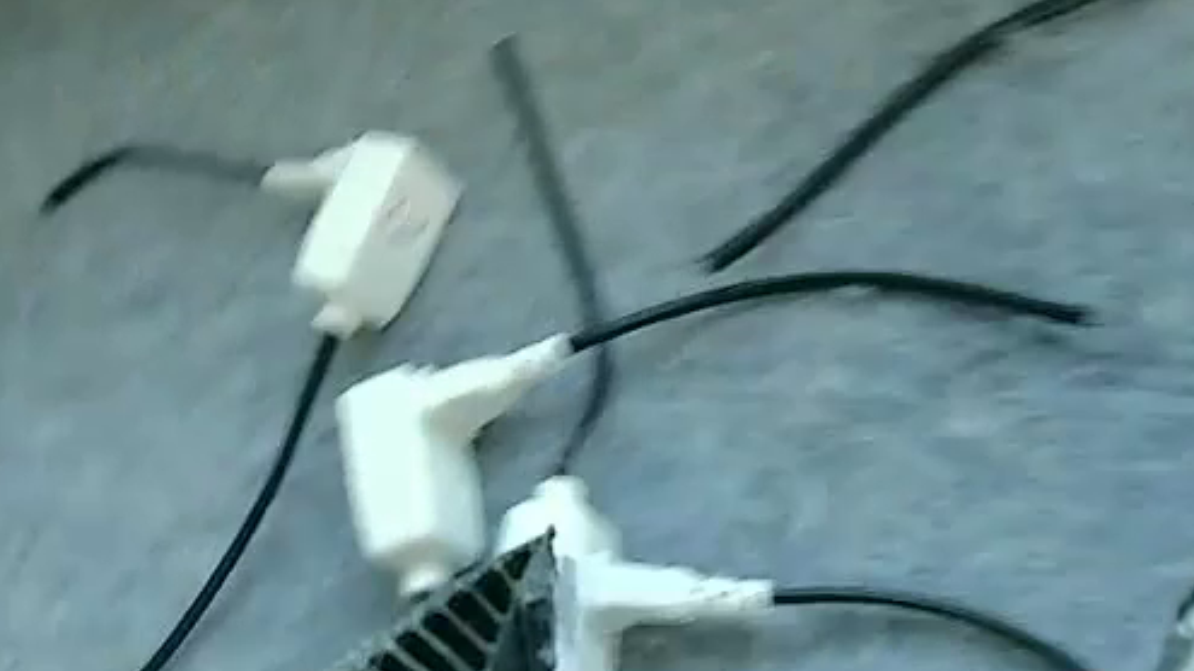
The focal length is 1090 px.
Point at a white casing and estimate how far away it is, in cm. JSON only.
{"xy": [375, 230], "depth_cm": 31.4}
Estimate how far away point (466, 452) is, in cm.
29.0
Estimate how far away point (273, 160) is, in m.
0.379
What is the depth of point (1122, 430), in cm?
23.1
